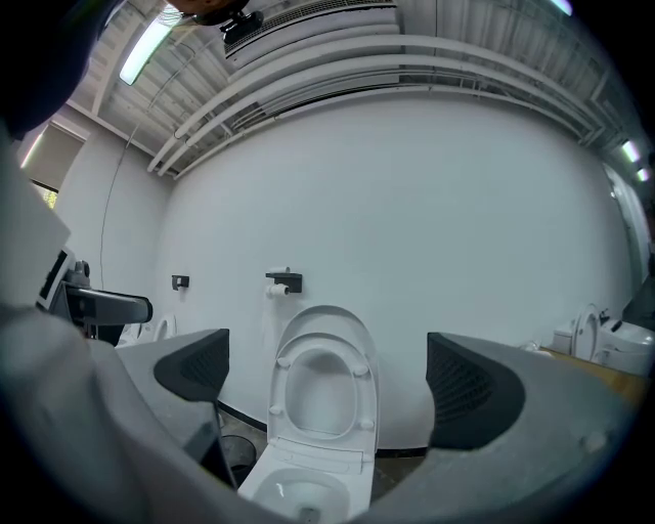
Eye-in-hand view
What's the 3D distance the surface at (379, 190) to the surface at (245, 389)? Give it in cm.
Approximately 146.4 centimetres
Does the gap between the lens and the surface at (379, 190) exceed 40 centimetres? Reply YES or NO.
YES
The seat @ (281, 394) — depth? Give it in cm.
Approximately 40.7 centimetres
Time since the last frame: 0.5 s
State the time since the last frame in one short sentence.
The time since the last frame is 0.5 s.
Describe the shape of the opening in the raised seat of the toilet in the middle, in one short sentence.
The opening is a rounded oval.
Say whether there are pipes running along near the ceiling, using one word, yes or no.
Yes
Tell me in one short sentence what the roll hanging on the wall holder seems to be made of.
The roll seems to be made of paper.
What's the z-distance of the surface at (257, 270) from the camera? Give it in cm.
Approximately 89.0 centimetres
